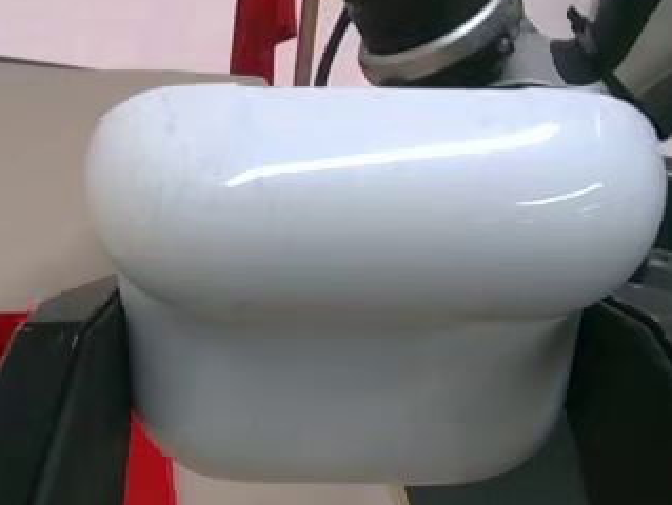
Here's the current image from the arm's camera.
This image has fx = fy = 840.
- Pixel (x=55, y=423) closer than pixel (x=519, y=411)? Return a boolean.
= True
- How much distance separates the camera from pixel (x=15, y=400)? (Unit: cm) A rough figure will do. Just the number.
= 7
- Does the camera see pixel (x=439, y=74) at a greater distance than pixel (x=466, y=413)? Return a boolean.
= True
